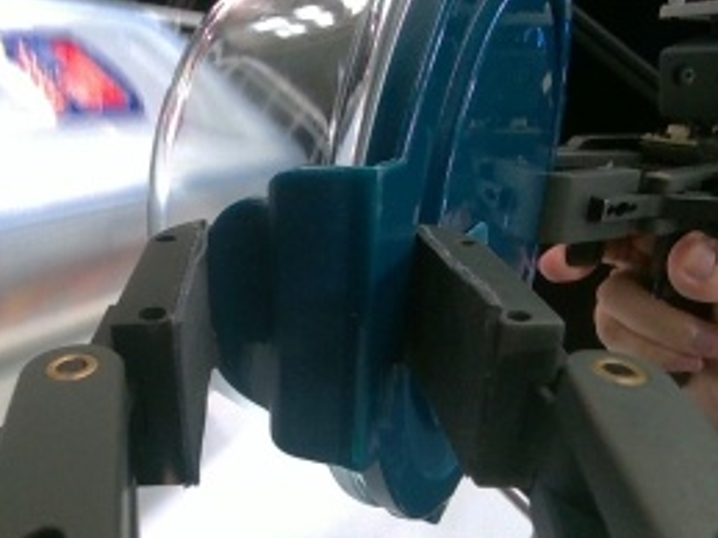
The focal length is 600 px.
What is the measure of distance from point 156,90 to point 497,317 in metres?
0.204

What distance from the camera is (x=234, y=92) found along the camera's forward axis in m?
0.138

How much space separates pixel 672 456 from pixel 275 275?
2.57 inches

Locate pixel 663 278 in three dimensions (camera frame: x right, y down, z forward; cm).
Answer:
(12.1, 0.4, 26.1)

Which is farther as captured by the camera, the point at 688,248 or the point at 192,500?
the point at 192,500

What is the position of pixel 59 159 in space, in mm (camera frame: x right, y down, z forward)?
(-91, -34, 173)

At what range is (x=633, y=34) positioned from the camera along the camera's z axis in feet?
3.769

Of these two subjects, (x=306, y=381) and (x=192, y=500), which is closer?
(x=306, y=381)

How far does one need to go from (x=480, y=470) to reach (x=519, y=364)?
1.8 centimetres

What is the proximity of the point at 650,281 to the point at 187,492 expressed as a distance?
331mm

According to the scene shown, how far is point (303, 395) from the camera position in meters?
0.113

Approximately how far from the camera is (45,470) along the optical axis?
2.15 inches

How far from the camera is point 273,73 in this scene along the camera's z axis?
13.1cm

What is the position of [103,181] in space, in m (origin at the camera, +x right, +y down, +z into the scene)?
(-0.079, -0.027, 0.178)

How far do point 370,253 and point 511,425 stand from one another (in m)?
0.034

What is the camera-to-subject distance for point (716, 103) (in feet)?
0.854

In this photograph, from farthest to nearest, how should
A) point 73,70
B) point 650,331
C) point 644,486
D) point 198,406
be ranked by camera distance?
point 650,331
point 73,70
point 198,406
point 644,486

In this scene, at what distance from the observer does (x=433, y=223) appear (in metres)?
0.126

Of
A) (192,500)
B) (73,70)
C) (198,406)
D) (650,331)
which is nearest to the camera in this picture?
(198,406)

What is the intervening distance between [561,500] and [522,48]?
0.129 metres

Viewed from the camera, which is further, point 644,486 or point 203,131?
point 203,131

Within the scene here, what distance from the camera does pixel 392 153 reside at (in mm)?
108

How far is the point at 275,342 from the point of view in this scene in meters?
0.114
